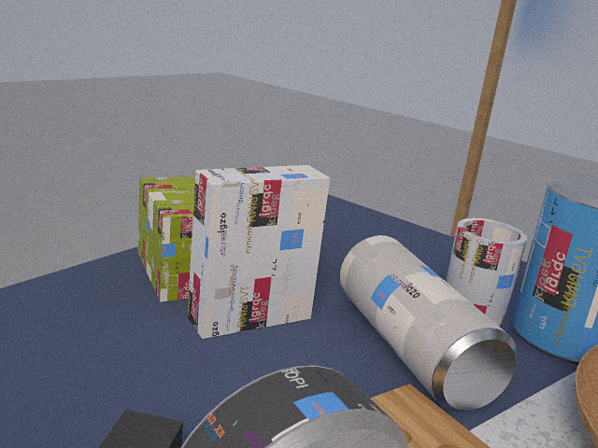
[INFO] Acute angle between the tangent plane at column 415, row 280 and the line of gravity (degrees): 72°
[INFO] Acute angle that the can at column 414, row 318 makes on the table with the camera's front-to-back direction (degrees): 22°
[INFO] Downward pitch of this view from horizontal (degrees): 21°
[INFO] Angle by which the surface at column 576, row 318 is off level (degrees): 90°
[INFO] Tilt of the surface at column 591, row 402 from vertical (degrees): 54°
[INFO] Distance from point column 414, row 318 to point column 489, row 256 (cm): 8.0 cm
